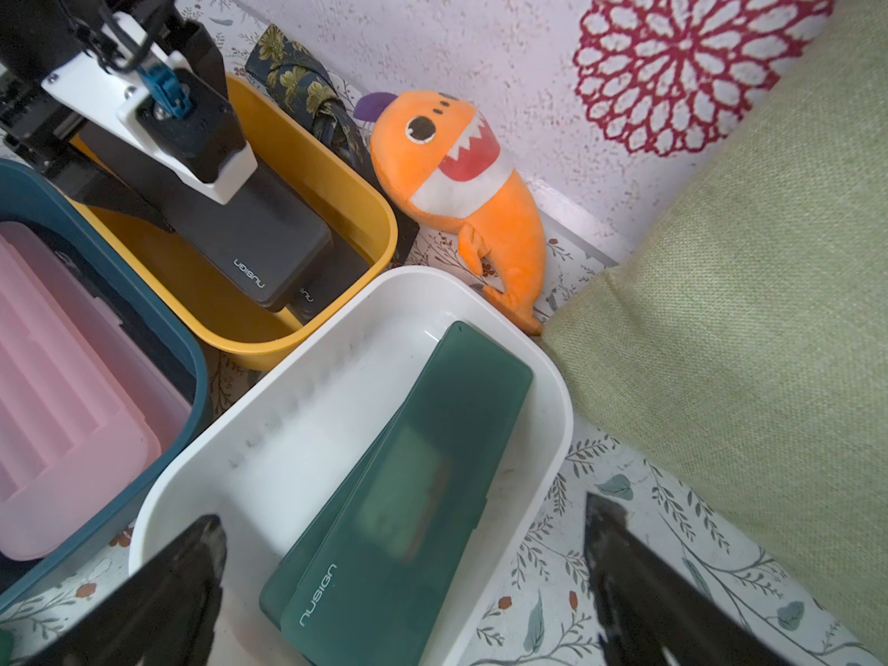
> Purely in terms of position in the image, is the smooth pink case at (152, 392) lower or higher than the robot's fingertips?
In the image, the smooth pink case at (152, 392) appears higher than the robot's fingertips.
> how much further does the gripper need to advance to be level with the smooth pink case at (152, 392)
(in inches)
I'd say 5.0 inches.
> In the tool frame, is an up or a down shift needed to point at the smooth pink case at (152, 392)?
Move the gripper down.
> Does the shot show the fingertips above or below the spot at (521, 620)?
In the shot, the fingertips are above the spot at (521, 620).
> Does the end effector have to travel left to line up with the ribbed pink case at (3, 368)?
Yes.
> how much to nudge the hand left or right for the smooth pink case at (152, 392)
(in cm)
It's 15.9 centimeters to the left.
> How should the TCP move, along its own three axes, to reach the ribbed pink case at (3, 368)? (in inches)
You'd move 8.8 inches to the left, 0.9 inches down and 4.3 inches forward.
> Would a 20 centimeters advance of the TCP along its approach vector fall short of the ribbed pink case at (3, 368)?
No.
